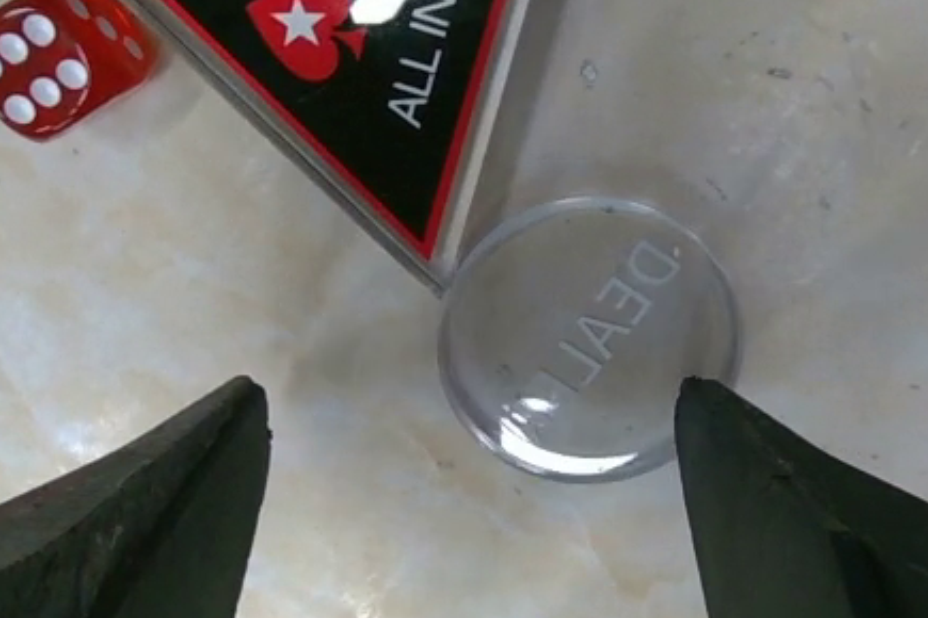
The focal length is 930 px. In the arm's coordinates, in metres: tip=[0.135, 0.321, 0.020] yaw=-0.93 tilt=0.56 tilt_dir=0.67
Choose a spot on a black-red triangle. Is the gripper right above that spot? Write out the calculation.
Black-red triangle: at (378, 114)
Where the gripper would land: (479, 371)
Error right in the picture ≈ -0.015 m
Error up in the picture ≈ 0.045 m
Picture right, in the arm's axes = (cos(yaw), sin(yaw)) = (cos(-0.93), sin(-0.93)) = (0.598, -0.802)
Picture up, in the arm's axes = (-sin(yaw), cos(yaw)) = (0.802, 0.598)
Move = error right × picture right + error up × picture up = -0.015 × (0.598, -0.802) + 0.045 × (0.802, 0.598) = (0.027, 0.039) m
Target = tip + move = (0.135, 0.321) + (0.027, 0.039) = (0.162, 0.360) m
Length of the move = √(0.027² + 0.039²) = 0.047 m
Lined up (within 0.02 m)? 0.047 ≥ 0.02, so no
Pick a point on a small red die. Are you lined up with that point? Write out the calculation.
Small red die: at (58, 50)
Where the gripper would land: (479, 371)
Error right in the picture ≈ -0.057 m
Error up in the picture ≈ 0.055 m
Picture right, in the arm's axes = (cos(yaw), sin(yaw)) = (cos(-0.93), sin(-0.93)) = (0.598, -0.802)
Picture up, in the arm's axes = (-sin(yaw), cos(yaw)) = (0.802, 0.598)
Move = error right × picture right + error up × picture up = -0.057 × (0.598, -0.802) + 0.055 × (0.802, 0.598) = (0.010, 0.079) m
Target = tip + move = (0.135, 0.321) + (0.010, 0.079) = (0.145, 0.400) m
Length of the move = √(0.010² + 0.079²) = 0.080 m
Lined up (within 0.02 m)? 0.080 ≥ 0.02, so no
